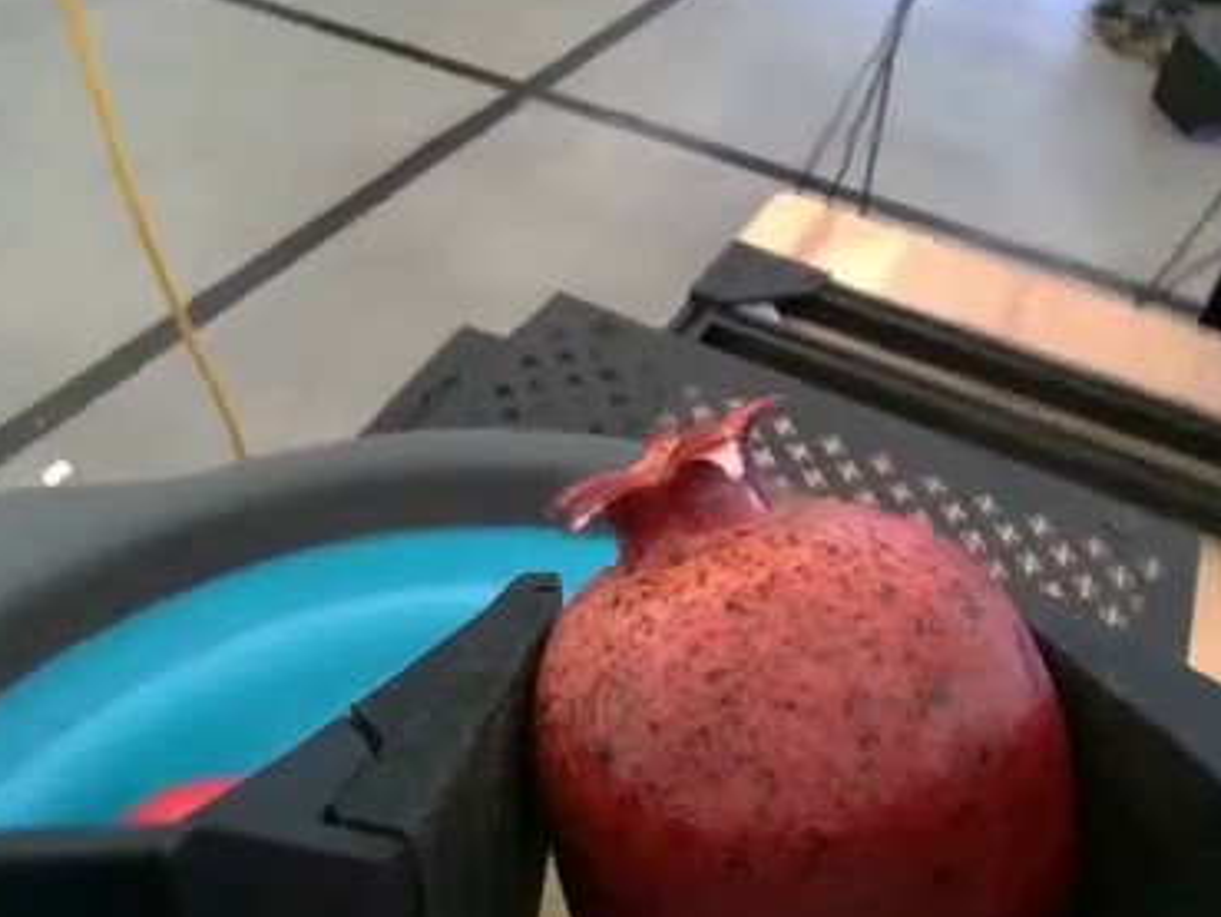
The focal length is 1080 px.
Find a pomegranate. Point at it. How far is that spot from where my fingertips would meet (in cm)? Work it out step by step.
Where the fingertips would meet: at (776, 618), depth ≈ 11.0 cm
Pomegranate: at (805, 772), depth ≈ 7.3 cm
Ahead = object depth − fingertip depth = 7.3 − 11.0 = -3.7 cm
Right of the fingertips ≈ -0.1 cm
Down from the fingertips ≈ 0.4 cm
Distance = √(ahead² + right² + down²) = √((-3.7)² + (-0.1)² + 0.4²) = 3.7 cm
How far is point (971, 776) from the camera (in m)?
0.075
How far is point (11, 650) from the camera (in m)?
0.157
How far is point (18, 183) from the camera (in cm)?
216.7
